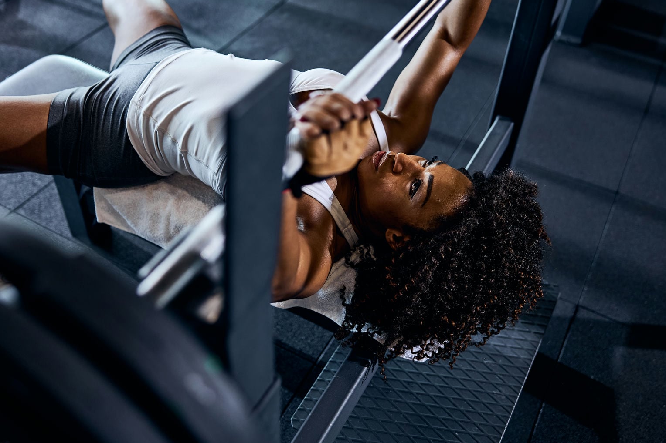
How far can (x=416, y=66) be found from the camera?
157 centimetres

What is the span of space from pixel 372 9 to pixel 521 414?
222 cm

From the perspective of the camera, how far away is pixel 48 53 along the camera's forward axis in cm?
272

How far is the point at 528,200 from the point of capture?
4.49 feet

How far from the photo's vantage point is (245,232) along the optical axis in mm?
533

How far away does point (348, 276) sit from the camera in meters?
1.35

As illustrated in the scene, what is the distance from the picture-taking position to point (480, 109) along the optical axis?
2718mm

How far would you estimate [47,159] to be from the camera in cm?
143

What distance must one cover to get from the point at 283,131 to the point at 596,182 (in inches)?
88.9

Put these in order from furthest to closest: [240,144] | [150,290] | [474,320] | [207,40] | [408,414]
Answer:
[207,40], [408,414], [474,320], [150,290], [240,144]

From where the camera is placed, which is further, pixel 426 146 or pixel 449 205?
pixel 426 146

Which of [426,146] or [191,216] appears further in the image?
[426,146]

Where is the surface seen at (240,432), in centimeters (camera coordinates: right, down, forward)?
(-7, 17, 48)

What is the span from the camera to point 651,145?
105 inches

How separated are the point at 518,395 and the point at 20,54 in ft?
8.29

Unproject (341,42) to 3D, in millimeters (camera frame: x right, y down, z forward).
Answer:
(39, -882, 2952)

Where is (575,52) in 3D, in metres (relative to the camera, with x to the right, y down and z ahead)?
(1.24, -0.86, 3.10)

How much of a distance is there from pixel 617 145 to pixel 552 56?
68 cm

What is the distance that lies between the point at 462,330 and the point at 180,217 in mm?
686

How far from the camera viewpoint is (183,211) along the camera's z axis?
1425 millimetres

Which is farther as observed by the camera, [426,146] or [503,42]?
[503,42]

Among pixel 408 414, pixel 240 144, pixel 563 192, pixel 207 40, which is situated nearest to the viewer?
pixel 240 144

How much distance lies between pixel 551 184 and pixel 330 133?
1941 millimetres
